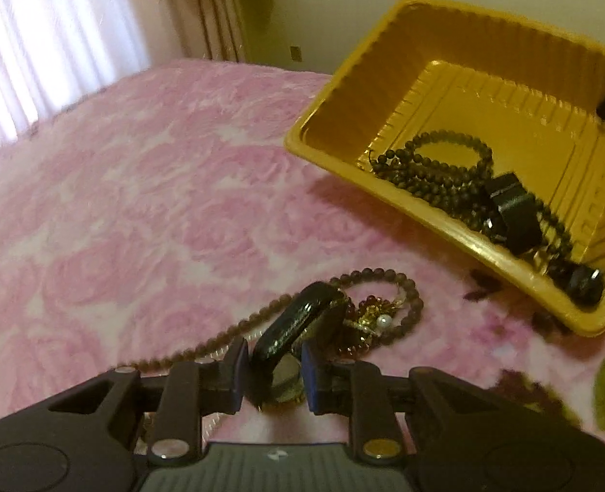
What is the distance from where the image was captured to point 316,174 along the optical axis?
1.101ft

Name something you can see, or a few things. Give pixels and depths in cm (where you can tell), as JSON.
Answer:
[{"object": "bedspread", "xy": [92, 221], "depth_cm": 35.7}, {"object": "yellow plastic tray", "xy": [441, 13], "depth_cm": 25.8}, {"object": "black watch", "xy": [296, 323], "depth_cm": 15.7}, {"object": "brown bead necklace", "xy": [209, 347]}]

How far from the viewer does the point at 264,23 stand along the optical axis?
1.784 m

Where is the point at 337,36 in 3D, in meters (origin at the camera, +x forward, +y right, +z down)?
(1.498, 0.181, -0.987)

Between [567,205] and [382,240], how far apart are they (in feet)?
0.481

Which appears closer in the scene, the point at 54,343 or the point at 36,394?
the point at 36,394

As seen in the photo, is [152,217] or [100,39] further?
[100,39]

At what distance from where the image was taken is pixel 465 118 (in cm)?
28.0

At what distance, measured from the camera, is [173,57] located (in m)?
1.578

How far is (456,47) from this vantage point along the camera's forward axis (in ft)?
0.937

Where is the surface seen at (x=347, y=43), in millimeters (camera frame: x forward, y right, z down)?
(1493, 221, -943)

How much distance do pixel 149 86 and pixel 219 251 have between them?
775 mm

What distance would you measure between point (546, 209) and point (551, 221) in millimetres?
10

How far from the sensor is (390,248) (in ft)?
0.810

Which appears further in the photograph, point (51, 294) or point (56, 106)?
point (56, 106)

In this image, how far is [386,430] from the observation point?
0.066 meters

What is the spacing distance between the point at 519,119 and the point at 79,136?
2.623 ft

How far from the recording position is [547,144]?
0.769ft
